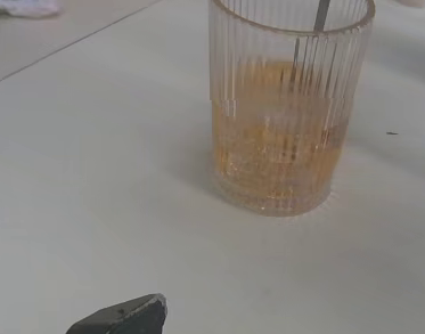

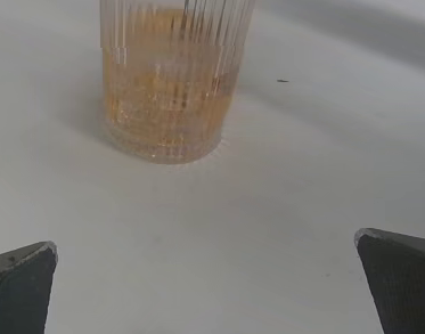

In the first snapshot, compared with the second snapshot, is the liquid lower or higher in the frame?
lower
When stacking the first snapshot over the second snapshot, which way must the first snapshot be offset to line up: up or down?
up
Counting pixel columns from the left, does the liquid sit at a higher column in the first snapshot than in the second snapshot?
yes
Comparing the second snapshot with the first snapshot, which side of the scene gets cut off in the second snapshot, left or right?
left
